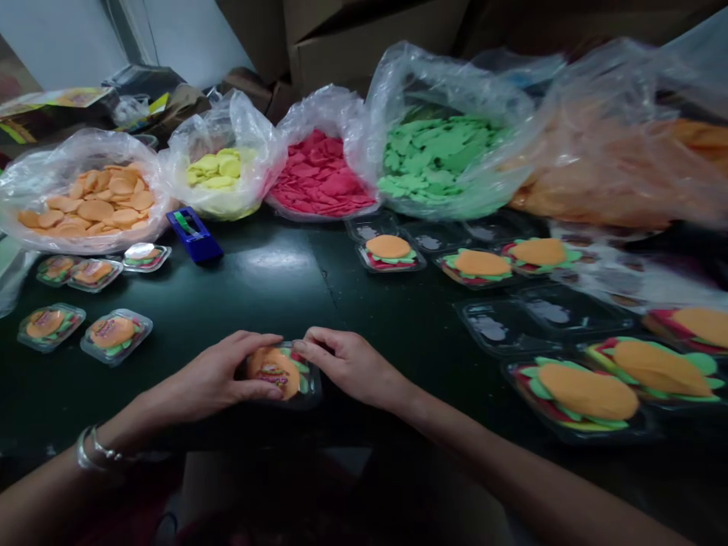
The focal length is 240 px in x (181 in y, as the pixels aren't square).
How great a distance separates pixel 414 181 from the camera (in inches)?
21.56

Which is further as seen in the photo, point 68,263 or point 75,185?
point 75,185

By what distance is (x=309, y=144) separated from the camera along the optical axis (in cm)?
61.1

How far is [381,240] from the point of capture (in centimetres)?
44.8

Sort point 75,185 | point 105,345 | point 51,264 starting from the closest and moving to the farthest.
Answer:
point 105,345 → point 51,264 → point 75,185

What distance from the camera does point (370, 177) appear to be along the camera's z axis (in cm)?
53.5

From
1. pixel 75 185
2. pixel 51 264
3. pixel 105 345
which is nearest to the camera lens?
pixel 105 345

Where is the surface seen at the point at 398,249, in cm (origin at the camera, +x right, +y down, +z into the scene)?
(4.6, -4.7, 44.1)

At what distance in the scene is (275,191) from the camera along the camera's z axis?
1.547 feet

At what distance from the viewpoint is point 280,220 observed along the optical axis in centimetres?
50.4

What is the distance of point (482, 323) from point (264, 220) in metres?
0.418

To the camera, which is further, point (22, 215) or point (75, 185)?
point (75, 185)

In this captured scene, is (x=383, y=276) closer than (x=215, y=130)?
Yes

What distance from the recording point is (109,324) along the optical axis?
0.678 ft

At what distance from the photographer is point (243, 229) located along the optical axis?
0.485m

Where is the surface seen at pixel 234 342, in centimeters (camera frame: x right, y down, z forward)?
(-12.1, 9.7, 22.0)

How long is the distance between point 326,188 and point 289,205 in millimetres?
95

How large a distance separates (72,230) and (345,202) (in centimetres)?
60.7

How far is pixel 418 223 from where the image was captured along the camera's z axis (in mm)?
525

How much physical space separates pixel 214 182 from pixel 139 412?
1.935 feet

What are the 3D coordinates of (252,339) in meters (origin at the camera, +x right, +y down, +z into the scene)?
(-0.106, 0.095, 0.232)

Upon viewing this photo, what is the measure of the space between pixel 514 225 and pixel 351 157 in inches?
12.75

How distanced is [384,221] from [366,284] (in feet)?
0.585
